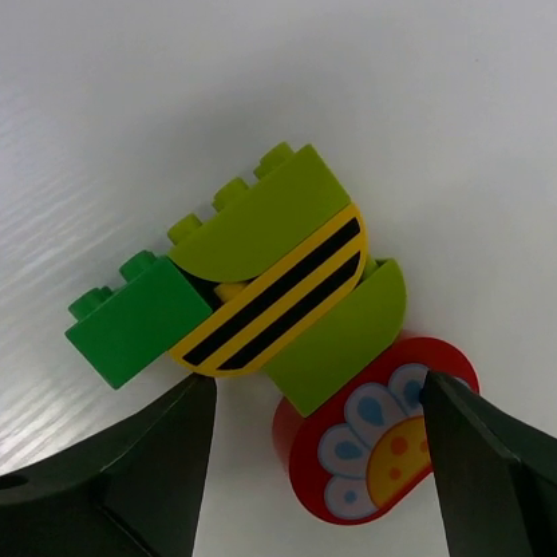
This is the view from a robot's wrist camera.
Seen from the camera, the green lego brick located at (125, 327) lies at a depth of 13 centimetres.
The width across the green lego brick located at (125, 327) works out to 2 centimetres.
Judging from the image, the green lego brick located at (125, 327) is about 3 centimetres long.
